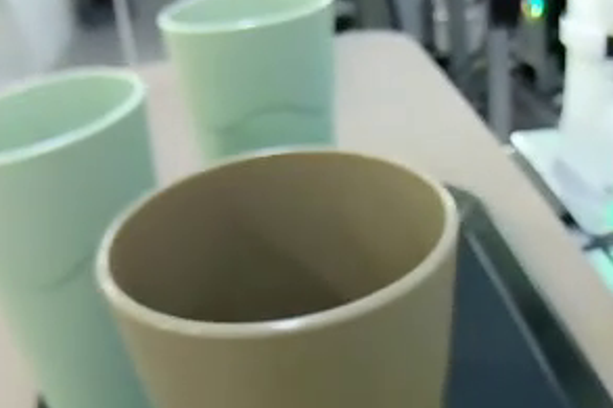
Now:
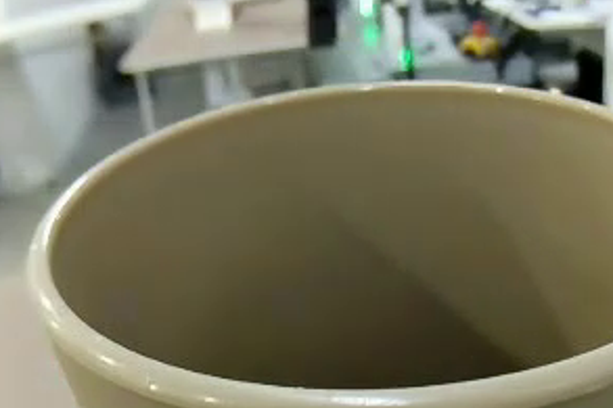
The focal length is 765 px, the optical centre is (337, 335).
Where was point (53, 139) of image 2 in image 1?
[31, 58]
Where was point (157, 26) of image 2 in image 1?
out of view
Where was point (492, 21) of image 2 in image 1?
out of view
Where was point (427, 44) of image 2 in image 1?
out of view
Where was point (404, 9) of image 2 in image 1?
out of view
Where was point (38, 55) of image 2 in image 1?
out of view
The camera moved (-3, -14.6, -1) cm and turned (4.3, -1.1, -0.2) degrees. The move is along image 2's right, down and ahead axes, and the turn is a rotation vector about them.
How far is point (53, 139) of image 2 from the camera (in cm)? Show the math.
In image 1: (31, 58)
Lens distortion: too large to triangulate
Depth ≈ 367.7 cm
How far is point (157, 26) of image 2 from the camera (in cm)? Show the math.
In image 1: out of view, so can't triangulate
Depth ≈ 225.9 cm
